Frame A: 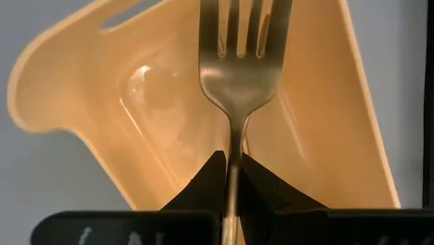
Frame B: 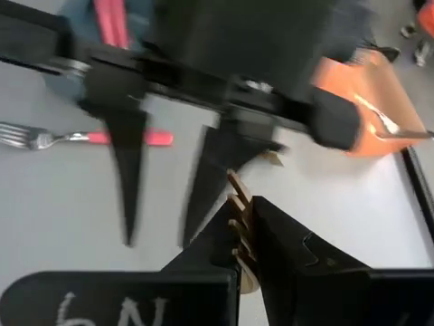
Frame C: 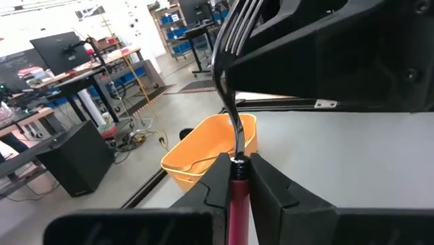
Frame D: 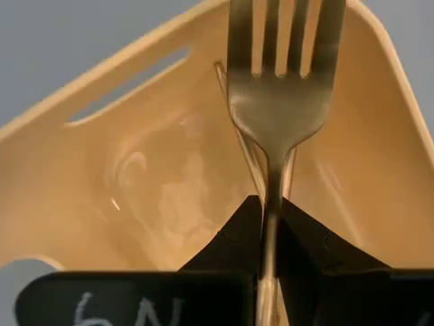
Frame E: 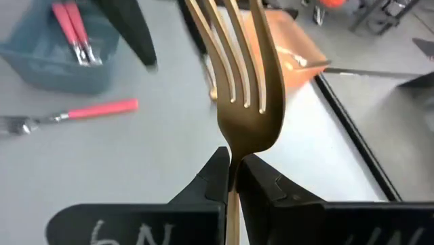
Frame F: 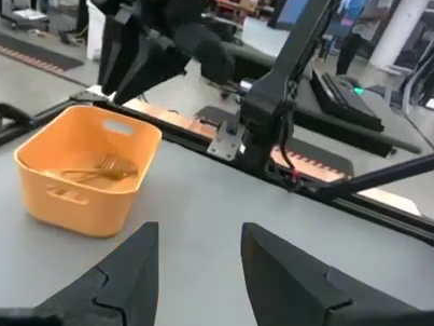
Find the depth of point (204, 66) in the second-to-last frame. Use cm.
44.6
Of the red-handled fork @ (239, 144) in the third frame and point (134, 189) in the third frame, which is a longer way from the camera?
point (134, 189) in the third frame
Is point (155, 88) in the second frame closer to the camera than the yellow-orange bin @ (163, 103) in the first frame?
yes
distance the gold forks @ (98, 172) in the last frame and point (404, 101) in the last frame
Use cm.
444.2
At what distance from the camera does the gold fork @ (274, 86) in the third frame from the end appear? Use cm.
9.2
